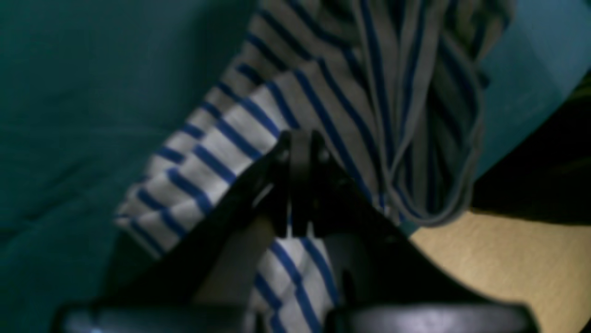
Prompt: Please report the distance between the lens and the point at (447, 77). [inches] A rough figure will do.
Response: I'd estimate 7 inches.

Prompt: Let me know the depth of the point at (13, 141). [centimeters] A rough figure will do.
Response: The point at (13, 141) sits about 16 centimeters away.

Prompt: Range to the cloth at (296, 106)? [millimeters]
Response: It's roughly 176 millimeters from the lens.

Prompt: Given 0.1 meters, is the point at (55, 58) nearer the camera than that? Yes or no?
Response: no

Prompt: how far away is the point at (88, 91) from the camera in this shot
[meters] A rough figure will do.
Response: The depth is 0.17 meters.

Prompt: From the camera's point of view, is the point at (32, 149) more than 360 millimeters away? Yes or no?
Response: no

